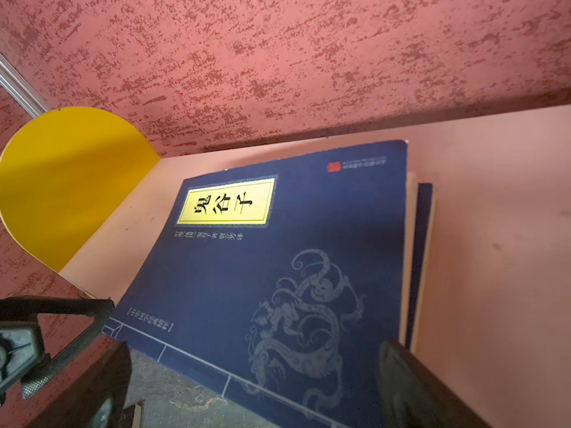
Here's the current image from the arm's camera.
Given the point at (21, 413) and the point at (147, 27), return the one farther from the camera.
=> The point at (21, 413).
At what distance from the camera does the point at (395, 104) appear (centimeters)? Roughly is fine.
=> 32 cm.
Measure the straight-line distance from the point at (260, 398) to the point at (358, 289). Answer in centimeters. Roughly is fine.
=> 6 cm.
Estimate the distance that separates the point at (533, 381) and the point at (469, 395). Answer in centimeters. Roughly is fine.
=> 2 cm.
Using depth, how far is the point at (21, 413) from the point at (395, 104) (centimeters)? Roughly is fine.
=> 90 cm.
